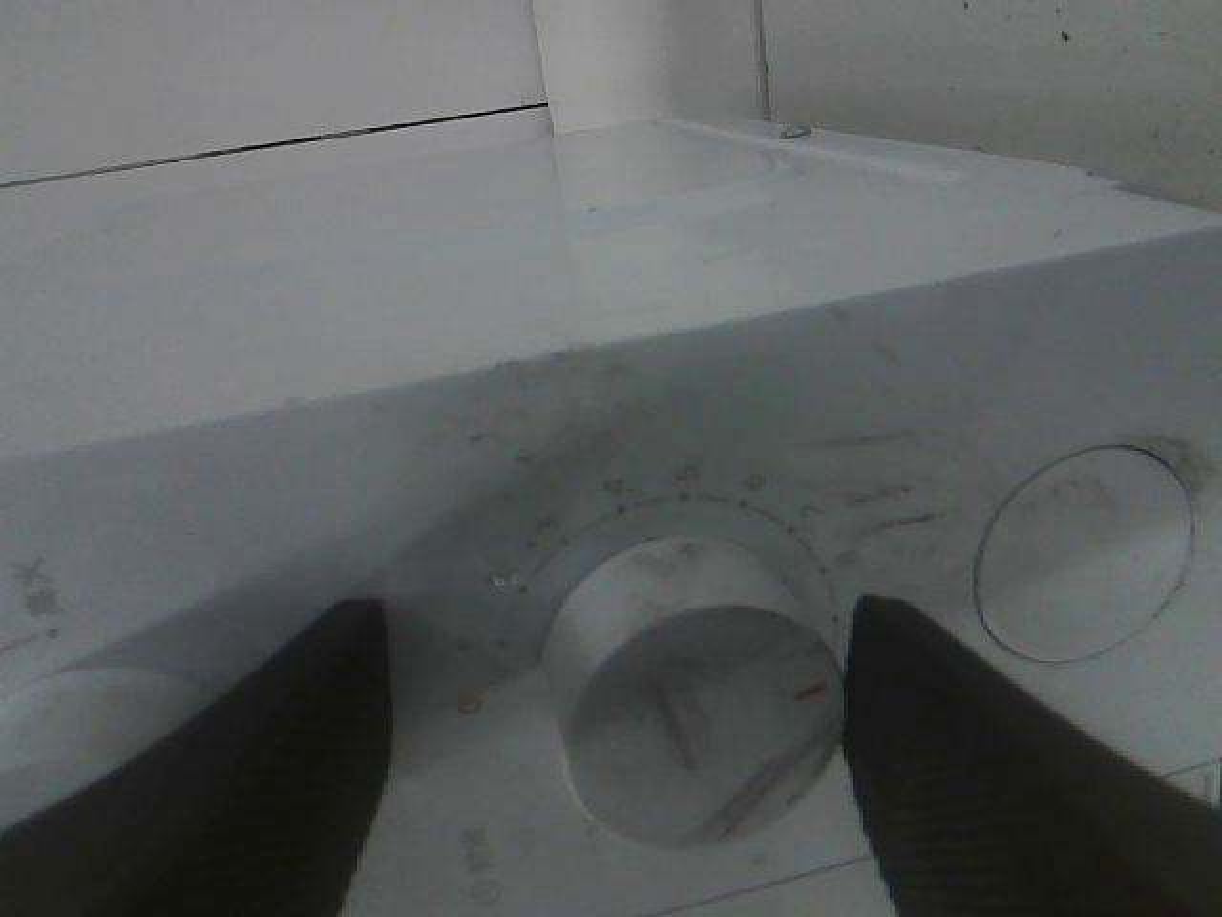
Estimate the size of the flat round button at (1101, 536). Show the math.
Physical size ~ 3.5 cm
Endpoints: (998, 641), (1170, 468)
Size in pixels = sqrt((1170 - 998)**2 + (641 - 468)**2) = 244 px
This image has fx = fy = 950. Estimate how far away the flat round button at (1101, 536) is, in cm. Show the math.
Depth = focal length * physical size / size in pixels = 950 * 3.5 / 244 = 13.6 cm
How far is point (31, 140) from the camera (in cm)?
72.6
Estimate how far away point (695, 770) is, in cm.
12.0
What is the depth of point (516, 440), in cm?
11.9
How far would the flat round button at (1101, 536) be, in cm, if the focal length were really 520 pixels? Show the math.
Depth = focal length * physical size / size in pixels = 520 * 3.5 / 244 = 7.5 cm
